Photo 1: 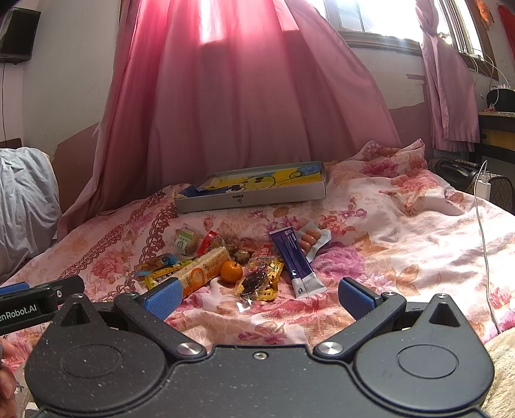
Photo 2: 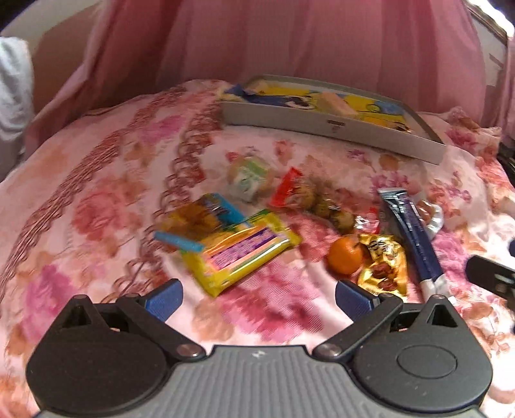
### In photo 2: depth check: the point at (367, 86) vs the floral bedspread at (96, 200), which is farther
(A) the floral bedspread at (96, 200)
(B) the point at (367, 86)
(B)

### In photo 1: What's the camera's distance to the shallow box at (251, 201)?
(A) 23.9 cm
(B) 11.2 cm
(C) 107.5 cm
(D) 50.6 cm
(D)

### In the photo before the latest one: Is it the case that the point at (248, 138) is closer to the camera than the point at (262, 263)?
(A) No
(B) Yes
(A)

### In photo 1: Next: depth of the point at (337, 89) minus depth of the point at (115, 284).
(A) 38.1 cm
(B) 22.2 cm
(B)

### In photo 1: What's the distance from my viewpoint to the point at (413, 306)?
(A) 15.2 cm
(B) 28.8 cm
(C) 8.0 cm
(C)

